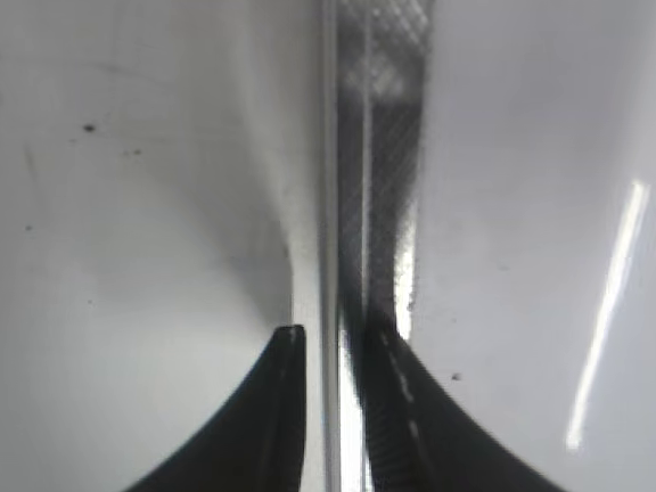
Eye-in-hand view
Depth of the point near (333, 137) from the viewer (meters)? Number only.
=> 0.088
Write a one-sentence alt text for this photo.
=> A blurry close-up shows black gripper fingers near a shiny vertical strip between pale surfaces with dark specks.
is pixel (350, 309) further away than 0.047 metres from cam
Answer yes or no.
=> yes
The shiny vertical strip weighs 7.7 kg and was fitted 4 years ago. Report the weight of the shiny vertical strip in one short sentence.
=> The shiny vertical strip weighs 7.7 kg.
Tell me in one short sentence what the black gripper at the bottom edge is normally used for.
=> It is normally used for grasping and holding objects.
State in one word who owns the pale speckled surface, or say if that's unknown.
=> Unknown
